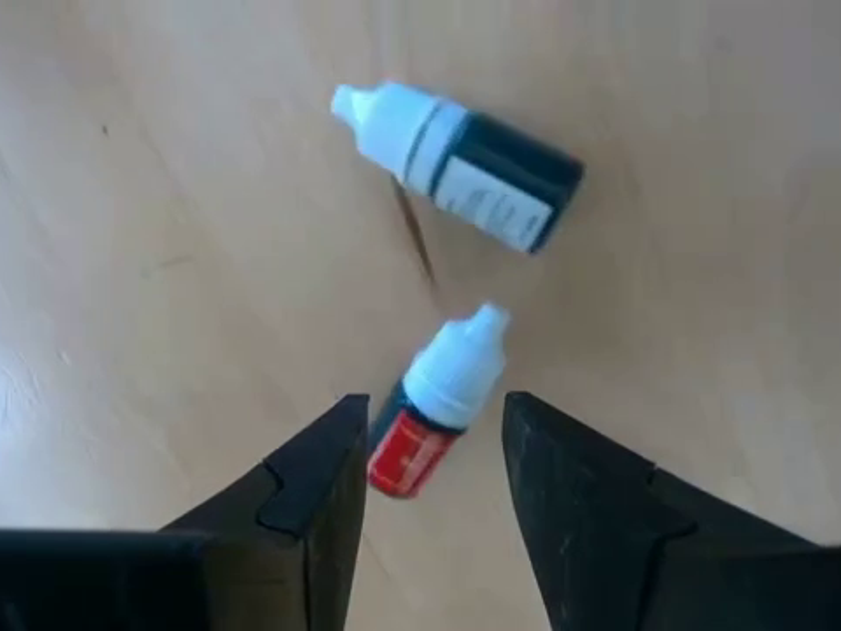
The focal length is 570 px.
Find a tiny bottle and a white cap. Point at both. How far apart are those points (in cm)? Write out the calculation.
Tiny bottle: at (496, 177), depth ~ 10.5 cm
White cap: at (454, 374), depth ~ 12.1 cm
Offset across the image ~ 3.8 cm
Depth offset = 12.1 - 10.5 = 1.6 cm
Distance = sqrt(offset across the image**2 + depth offset**2) = sqrt(3.8**2 + 1.6**2) = 4.1 cm
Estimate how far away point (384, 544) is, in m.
0.15
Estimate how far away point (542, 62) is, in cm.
11.0
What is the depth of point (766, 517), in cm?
11.9
